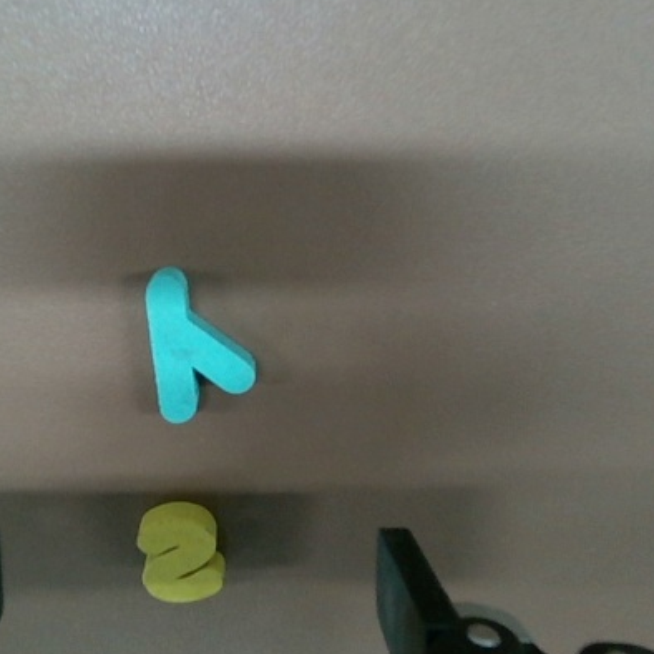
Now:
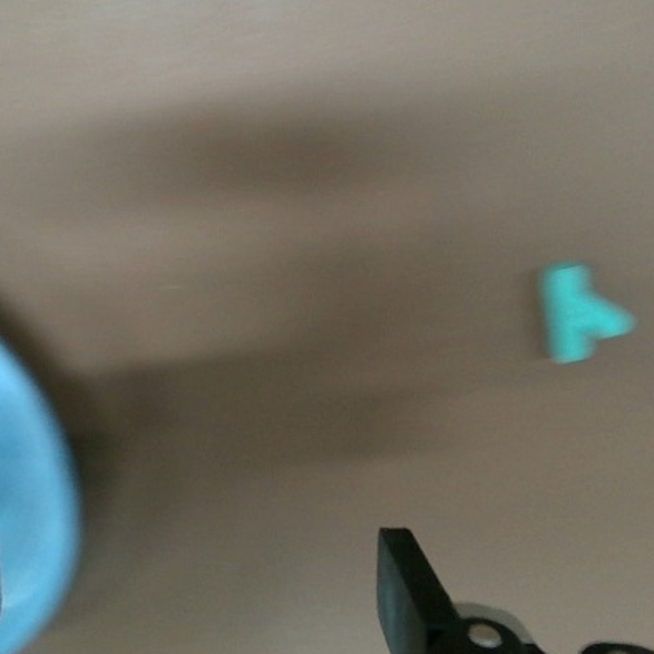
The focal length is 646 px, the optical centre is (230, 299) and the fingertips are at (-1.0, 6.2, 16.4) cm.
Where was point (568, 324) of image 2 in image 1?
[178, 362]
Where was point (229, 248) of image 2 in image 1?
out of view
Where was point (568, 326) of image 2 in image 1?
[178, 365]
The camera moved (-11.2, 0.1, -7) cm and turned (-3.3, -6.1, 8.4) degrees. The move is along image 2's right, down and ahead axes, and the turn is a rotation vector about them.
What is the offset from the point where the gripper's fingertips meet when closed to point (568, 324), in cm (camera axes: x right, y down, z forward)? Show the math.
Same point in image 1: (178, 362)
Lens distortion: small
With the camera's turn undone = (178, 362) rotated by (3.3, 6.1, -8.4) degrees = (254, 326)
Disparity in x = 254 - 568 = -314 px
Pixels from centre = 254 - 230 = 24 px
Depth = (focal length * move right - pixels from centre * move ahead) / disparity = (646 * (-11.2) - 24 * (-7)) / (-314) = (-7235.2 - (-168)) / (-314) = -7067.2 / (-314) = 22.5 cm
Right of the camera = (x - centre x) * depth / focal length = (568 - 230) * 22.5 / 646 = 11.8 cm
Down from the camera = (y - centre y) * depth / focal length = (324 - 299) * 22.5 / 646 = 0.9 cm
Offset = (right, down, depth) - fingertips = (11.8, 0.9, 22.5) - (-1.0, 6.2, 16.4) = (12.8, -5.3, 6.1) cm
Between the fingers? no
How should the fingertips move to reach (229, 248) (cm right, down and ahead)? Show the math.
Same point in image 1: out of view, so can't triangulate
Depth ≈ 21.7 cm
Right of the camera = (x - centre x) * depth / focal length = (229 - 230) * 21.7 / 646 = 0.0 cm
Down from the camera = (y - centre y) * depth / focal length = (248 - 299) * 21.7 / 646 = -1.7 cm
Offset = (right, down, depth) - fingertips = (0.0, -1.7, 21.7) - (-1.0, 6.2, 16.4) = (1.0, -7.9, 5.3) cm
Between the fingers? no
